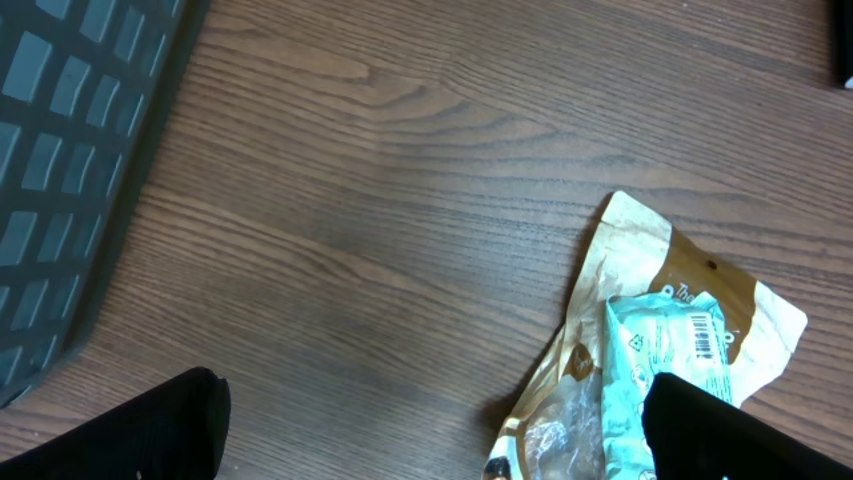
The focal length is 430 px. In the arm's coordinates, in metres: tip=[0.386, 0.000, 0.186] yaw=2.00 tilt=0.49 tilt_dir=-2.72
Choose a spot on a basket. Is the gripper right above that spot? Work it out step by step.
Basket: pixel (55, 174)
Spot straight below the gripper: (425, 301)
Gap right in the image ≈ -0.175 m
Gap up in the image ≈ 0.068 m
Image right, in the arm's axes = (cos(yaw), sin(yaw)) = (cos(2.00), sin(2.00)) = (-0.416, 0.909)
Image up, in the arm's axes = (-sin(yaw), cos(yaw)) = (-0.909, -0.416)
Move = gap right × image right + gap up × image up = -0.175 × (-0.416, 0.909) + 0.068 × (-0.909, -0.416) = (0.011, -0.187) m
Goal = tip + move = (0.386, 0.000) + (0.011, -0.187) = (0.397, -0.187) m
Distance to move = √(0.011² + (-0.187)²) = 0.187 m
Lined up (within 0.02 m)? 0.187 ≥ 0.02, so no
